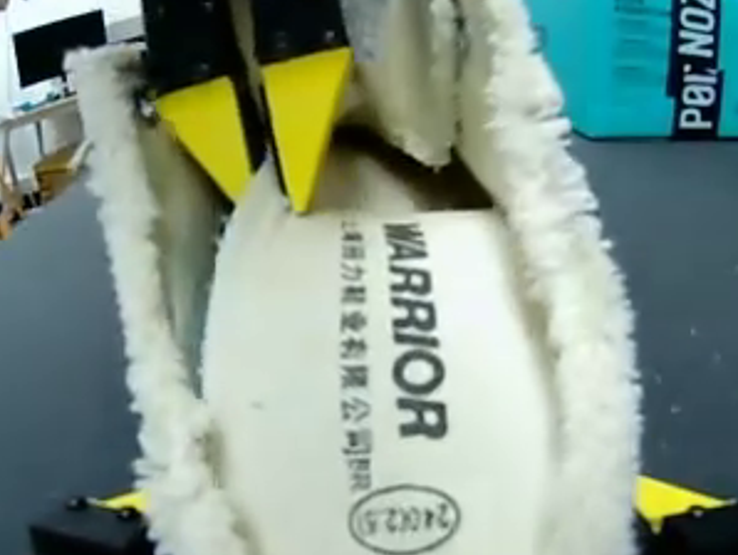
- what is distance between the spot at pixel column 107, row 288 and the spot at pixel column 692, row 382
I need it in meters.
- 0.250m
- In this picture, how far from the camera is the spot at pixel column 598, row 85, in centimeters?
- 37.0cm
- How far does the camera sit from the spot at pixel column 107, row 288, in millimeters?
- 234mm
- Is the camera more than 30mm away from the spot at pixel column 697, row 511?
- yes
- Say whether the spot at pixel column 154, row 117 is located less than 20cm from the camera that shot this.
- yes
